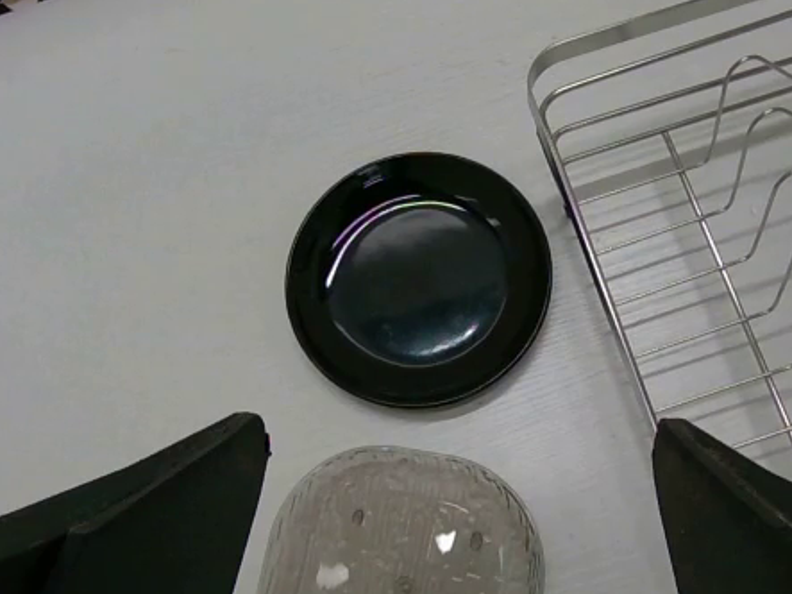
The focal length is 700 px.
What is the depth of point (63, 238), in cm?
43.8
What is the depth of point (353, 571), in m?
0.374
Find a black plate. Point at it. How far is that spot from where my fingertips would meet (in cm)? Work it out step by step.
Where the fingertips would meet: at (454, 433), depth ≈ 14.9 cm
Black plate: at (419, 271), depth ≈ 40.4 cm
Forward = object depth - fingertip depth = 40.4 - 14.9 = 25.5 cm
Right of the fingertips ≈ -3.0 cm
Down from the fingertips ≈ -6.4 cm
Straight-line distance = √(forward² + right² + down²) = √(25.5² + (-3.0)² + (-6.4)²) = 26.5 cm
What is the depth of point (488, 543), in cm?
37.1
